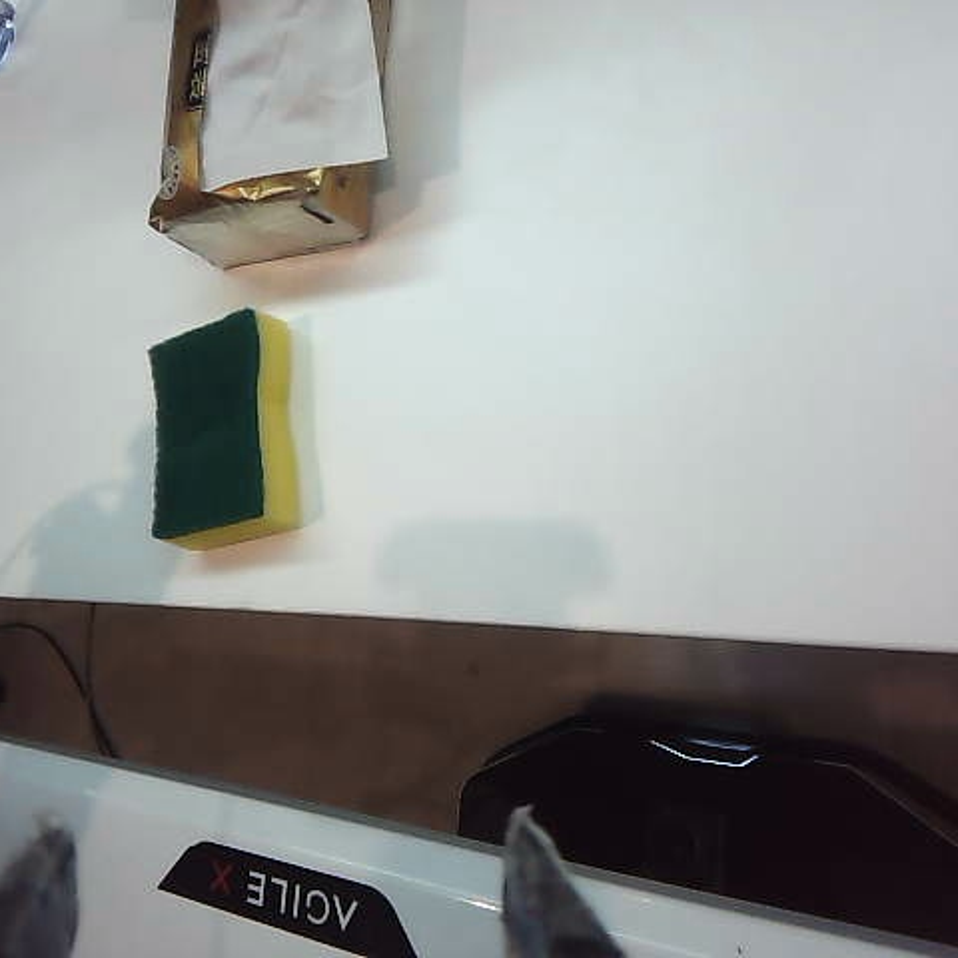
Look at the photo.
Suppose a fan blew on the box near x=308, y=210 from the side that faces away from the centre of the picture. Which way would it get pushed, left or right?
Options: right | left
right
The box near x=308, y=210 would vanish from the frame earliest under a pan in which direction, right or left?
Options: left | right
right
